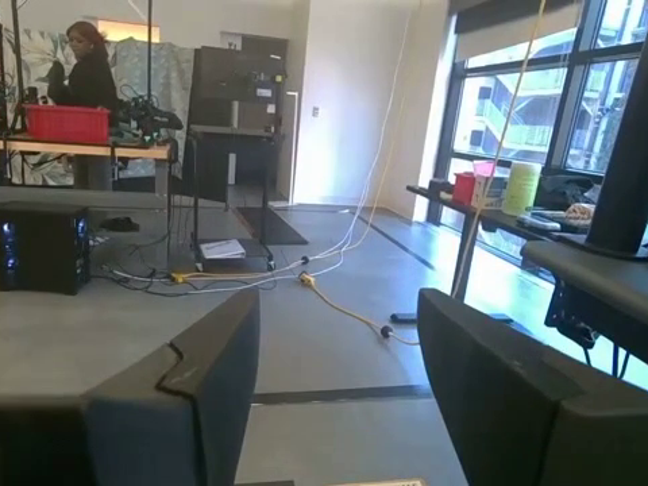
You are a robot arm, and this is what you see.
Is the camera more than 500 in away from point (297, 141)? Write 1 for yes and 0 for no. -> 0
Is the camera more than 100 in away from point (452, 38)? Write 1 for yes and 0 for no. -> 1
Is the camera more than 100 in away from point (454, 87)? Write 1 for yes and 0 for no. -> 1
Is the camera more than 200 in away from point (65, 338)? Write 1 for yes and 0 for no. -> 0
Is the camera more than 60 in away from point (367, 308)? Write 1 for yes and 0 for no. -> 1
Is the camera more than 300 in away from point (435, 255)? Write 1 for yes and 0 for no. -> 0
